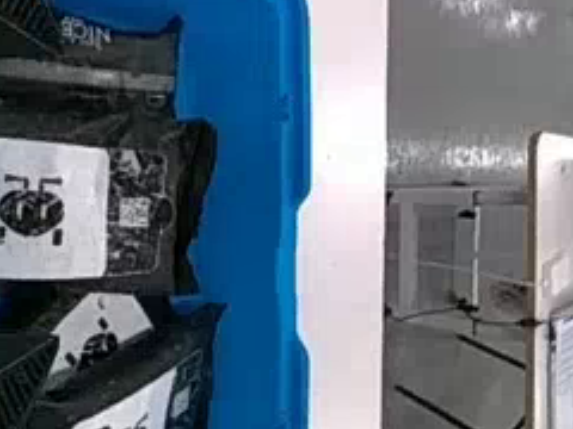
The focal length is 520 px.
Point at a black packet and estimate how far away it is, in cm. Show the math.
Position in the image: (156, 148)
Opposite edges: (45, 90), (50, 281)
Span in the image = √((50 − 45)² + (281 − 90)²) = 191 px
True span ≈ 8.3 cm
Distance from the camera = focal length × true span / span in the image = 520 × 8.3 / 191 = 22.6 cm
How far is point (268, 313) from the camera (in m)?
0.286
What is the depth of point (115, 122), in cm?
23.4
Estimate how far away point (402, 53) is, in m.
1.847
